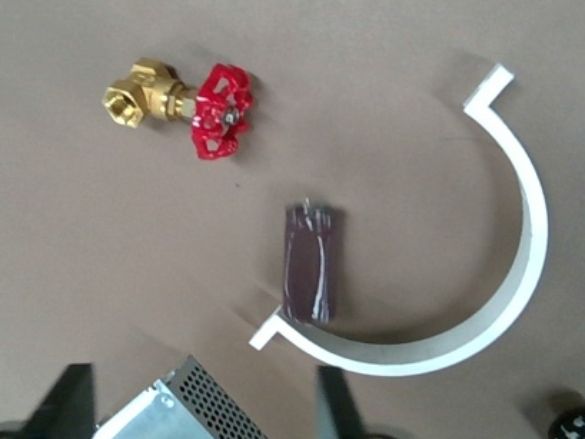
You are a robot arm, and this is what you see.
Q: Exchanging the red valve seen at (212, 112) with the brown capacitor seen at (312, 263), does the red valve seen at (212, 112) travel toward the image's right or left side?
A: Right.
Q: From the camera's view, would pushing the brown capacitor seen at (312, 263) on its right side make it slide toward the red valve seen at (212, 112)?
A: Yes.
